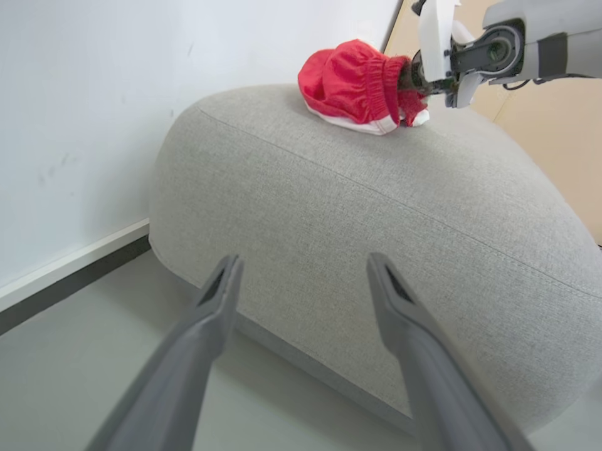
Query: Compute the depth of the seat at (397, 219) in camera coordinates. Give it in centimetres. Return JSON.
Result: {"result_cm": 29.3}
Query: How far is the spot at pixel (315, 90) from me, looking through this camera? Give it in centimetres. Return JSON.
Result: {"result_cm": 35.7}
Query: How far from the camera would you say the red garment at (350, 85) is? Give it in centimetres. Return JSON.
Result: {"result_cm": 33.8}
Query: What's the depth of the spot at pixel (11, 100) in this frame? Give it in centimetres. Return JSON.
Result: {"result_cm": 29.6}
Query: which one is more distant the spot at pixel (236, 384) or the wall at (21, 125)
Return JSON.
Result: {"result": "spot at pixel (236, 384)"}
